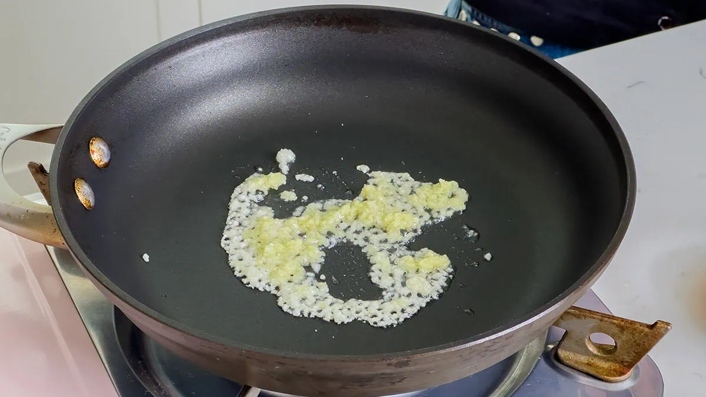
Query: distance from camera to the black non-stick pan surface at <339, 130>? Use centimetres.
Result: It's about 52.0 centimetres away.
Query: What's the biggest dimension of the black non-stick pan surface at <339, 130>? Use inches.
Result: Approximately 11.0 inches.
